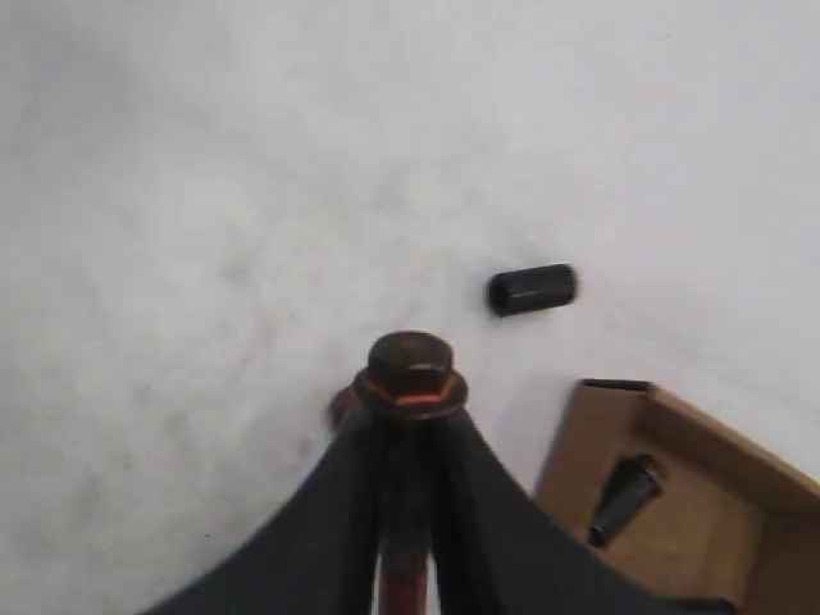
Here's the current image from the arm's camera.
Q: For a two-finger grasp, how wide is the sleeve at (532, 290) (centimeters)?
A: 1.7 centimeters
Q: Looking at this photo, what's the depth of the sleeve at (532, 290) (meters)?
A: 0.242 meters
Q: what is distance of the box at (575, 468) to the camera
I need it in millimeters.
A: 247 millimeters
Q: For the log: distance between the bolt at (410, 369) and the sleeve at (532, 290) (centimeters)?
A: 15.0 centimeters
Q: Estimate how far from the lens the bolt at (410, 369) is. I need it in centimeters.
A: 10.0 centimeters
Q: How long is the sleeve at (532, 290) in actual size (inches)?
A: 1.4 inches
